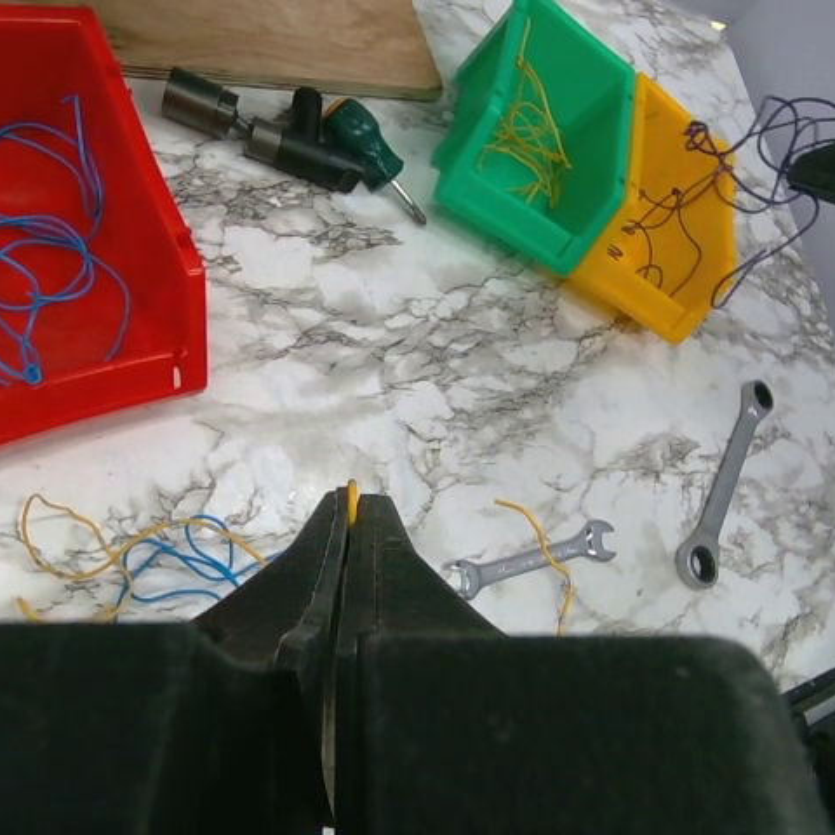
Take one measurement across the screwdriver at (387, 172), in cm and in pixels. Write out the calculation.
Physical span ≈ 9.8 cm
Endpoints: (332, 104), (426, 221)
Apparent span = sqrt((426 - 332)^2 + (221 - 104)^2) = 150 px
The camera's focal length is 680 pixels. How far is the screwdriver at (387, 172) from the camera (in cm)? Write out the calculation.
Distance from the camera = focal length * physical span / apparent span = 680 * 9.8 / 150 = 44.4 cm
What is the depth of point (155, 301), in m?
0.339
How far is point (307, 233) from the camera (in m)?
0.435
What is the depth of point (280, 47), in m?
0.452
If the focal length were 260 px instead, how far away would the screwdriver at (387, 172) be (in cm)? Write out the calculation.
Distance from the camera = focal length * physical span / apparent span = 260 * 9.8 / 150 = 17.0 cm
